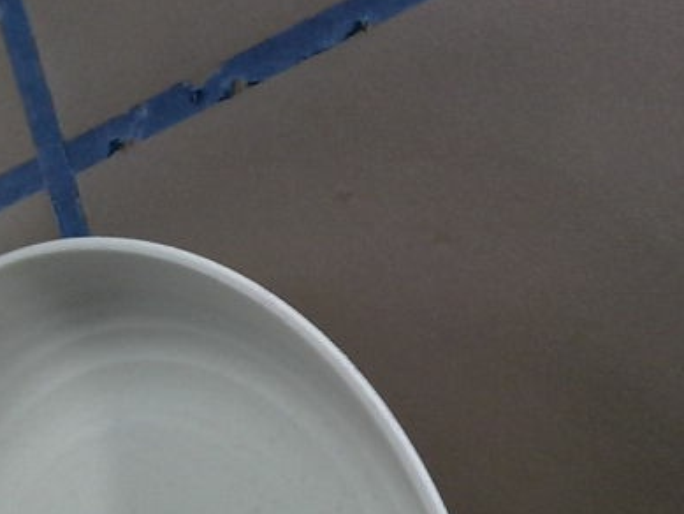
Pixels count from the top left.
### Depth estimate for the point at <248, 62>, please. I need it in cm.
22.1

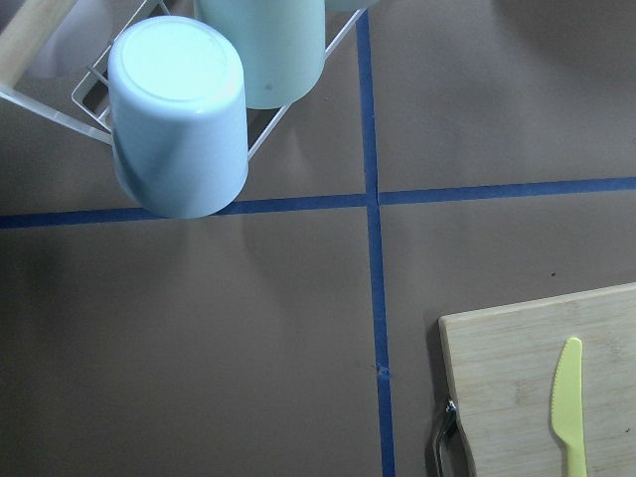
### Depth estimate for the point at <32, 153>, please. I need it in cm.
35.3

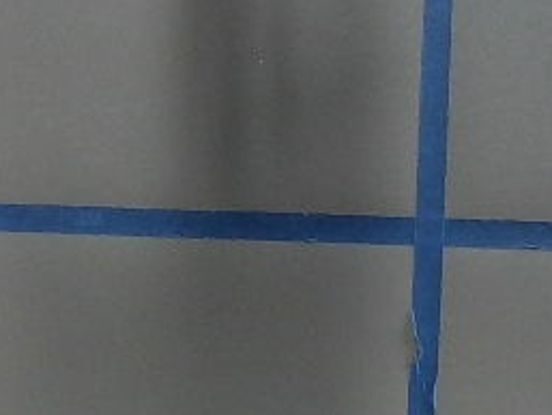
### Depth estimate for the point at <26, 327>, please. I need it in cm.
36.2

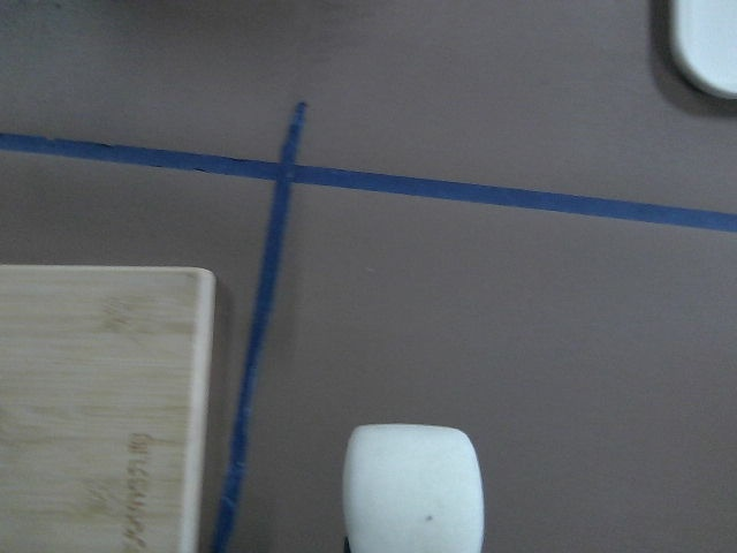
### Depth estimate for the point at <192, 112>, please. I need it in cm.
30.0

